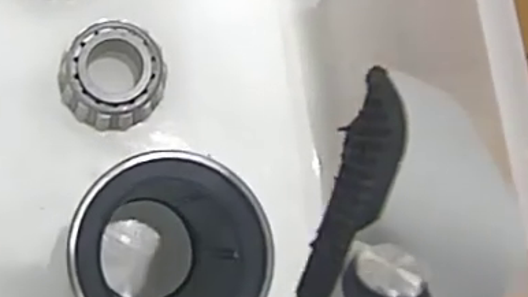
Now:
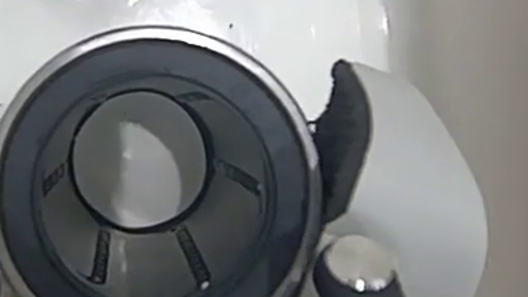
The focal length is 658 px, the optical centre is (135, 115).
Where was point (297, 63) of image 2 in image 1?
[254, 183]
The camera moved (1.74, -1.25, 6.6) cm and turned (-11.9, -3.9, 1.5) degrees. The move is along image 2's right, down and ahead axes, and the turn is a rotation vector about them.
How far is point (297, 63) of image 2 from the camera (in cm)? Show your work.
In image 1: (254, 183)
Lens distortion: small
Without the rotation = (254, 183) rotated by (11.9, 3.9, -1.5) degrees = (301, 42)
Parallax in y = 42 − 63 = -21 px
Pixels from centre = 42 − 115 = -73 px
Depth = (focal length × move down − pixels from centre × move ahead) / parallax = (658 × (-1.25) − (-73) × 6.6) / (-21) = (-822.5 − (-481.8)) / (-21) = -340.7 / (-21) = 16.2 cm
